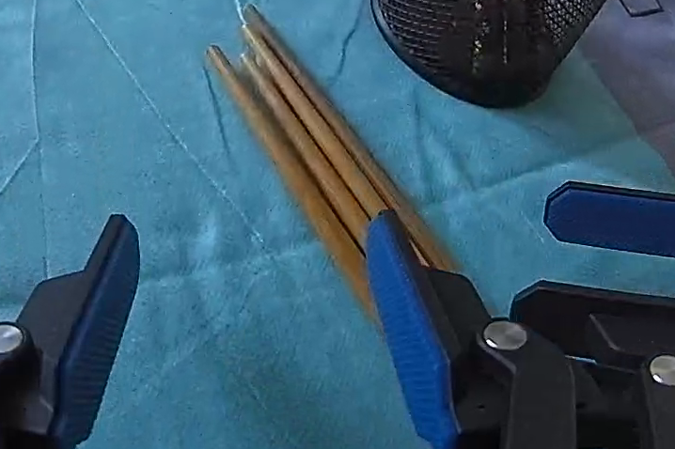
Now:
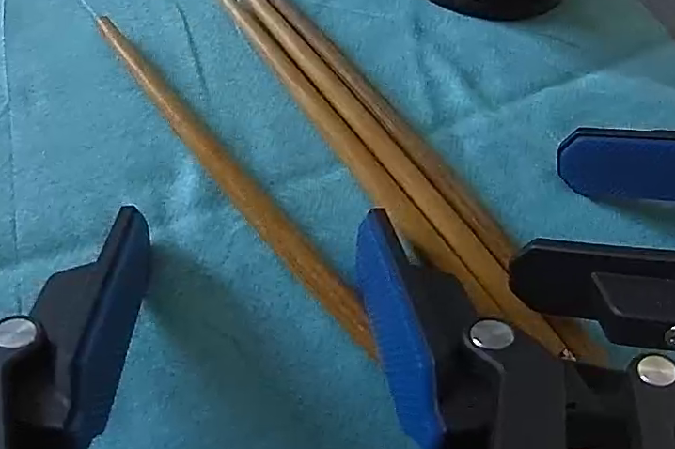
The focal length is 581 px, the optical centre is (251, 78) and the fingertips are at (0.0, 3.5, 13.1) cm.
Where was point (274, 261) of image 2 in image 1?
[284, 313]
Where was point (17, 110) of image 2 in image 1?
[48, 149]
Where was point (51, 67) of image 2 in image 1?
[81, 110]
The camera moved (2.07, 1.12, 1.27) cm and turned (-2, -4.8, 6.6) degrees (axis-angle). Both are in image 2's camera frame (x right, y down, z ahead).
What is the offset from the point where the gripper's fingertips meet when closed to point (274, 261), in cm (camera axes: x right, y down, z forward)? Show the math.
In image 1: (284, 313)
Lens distortion: large, but it mostly cancels out here
With the camera's turn undone = (284, 313) rotated by (2, 4.8, -6.6) degrees = (358, 284)
Shift in x = 358 - 274 = 84 px
Pixels from centre = 358 - 251 = 107 px
Depth = (focal length · move right - pixels from centre · move ahead) / shift = (581 · 2.07 - 107 · 1.27) / 84 = (1202.67 - 135.89) / 84 = 1066.78 / 84 = 12.7 cm
Right of the camera = (x - centre x) · depth / focal length = (274 - 251) · 12.7 / 581 = 0.5 cm
Down from the camera = (y - centre y) · depth / focal length = (261 - 78) · 12.7 / 581 = 4.0 cm
Offset = (right, down, depth) - fingertips = (0.5, 4.0, 12.7) - (0.0, 3.5, 13.1) = (0.5, 0.5, -0.4) cm
Between the fingers? yes
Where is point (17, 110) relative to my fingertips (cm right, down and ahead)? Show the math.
In image 1: (48, 149)
Lens distortion: large, but it mostly cancels out here
With the camera's turn undone = (48, 149) rotated by (2, 4.8, -6.6) degrees = (110, 146)
Shift in x = 110 - 17 = 93 px
Pixels from centre = 110 - 251 = -141 px
Depth = (focal length · move right - pixels from centre · move ahead) / shift = (581 · 2.07 - (-141) · 1.27) / 93 = (1202.67 - (-179.07)) / 93 = 1381.74 / 93 = 14.9 cm
Right of the camera ≈ -6.3 cm
Down from the camera ≈ 0.9 cm
Offset = (right, down, depth) - fingertips = (-6.3, 0.9, 14.9) - (0.0, 3.5, 13.1) = (-6.3, -2.6, 1.8) cm
Between the fingers? no
